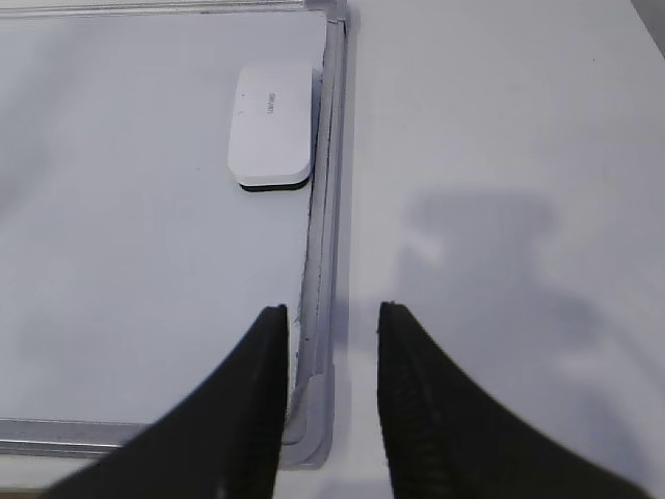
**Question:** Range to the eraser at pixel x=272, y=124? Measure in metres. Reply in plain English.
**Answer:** Somewhere near 0.405 m.

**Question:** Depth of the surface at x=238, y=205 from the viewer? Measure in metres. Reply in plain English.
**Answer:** It's roughly 0.382 m from the lens.

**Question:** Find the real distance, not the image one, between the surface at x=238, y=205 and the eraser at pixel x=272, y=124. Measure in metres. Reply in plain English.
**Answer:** Around 0.073 m.

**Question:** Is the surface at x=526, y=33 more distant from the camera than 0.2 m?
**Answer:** yes

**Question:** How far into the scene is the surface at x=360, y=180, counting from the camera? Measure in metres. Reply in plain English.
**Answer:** Depth: 0.397 m.

